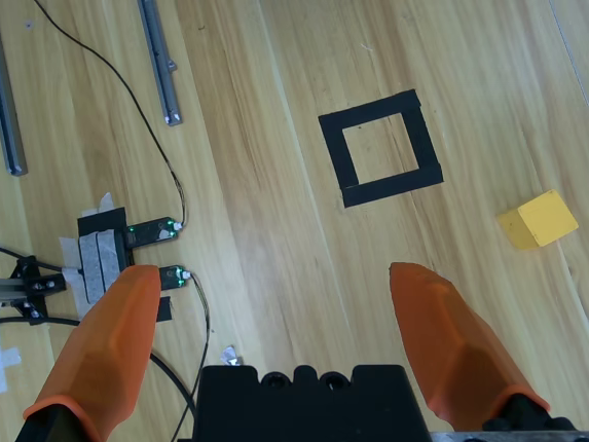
<question>A curtain drawn sideways across the camera's view hides the black tape square sooner than the yellow cube @ x=544, y=218. Was it drawn from the left or right?</question>
<answer>left</answer>
<question>Suppose a calibration error shifted a marker from the black tape square to the yellow cube @ x=544, y=218. In which direction is the shift, right or left?</question>
<answer>right</answer>
<question>Which would hide a larger part of the camera image when carried close to the lens, the yellow cube @ x=544, y=218 or the black tape square?</question>
<answer>the black tape square</answer>
<question>If a camera's view just spans the yellow cube @ x=544, y=218, would the black tape square at that same distance fit inside it too?</question>
<answer>no</answer>
<question>With image rows numbered from the top starting at zero, is the row number of the yellow cube @ x=544, y=218 smaller than that of the black tape square?</question>
<answer>no</answer>
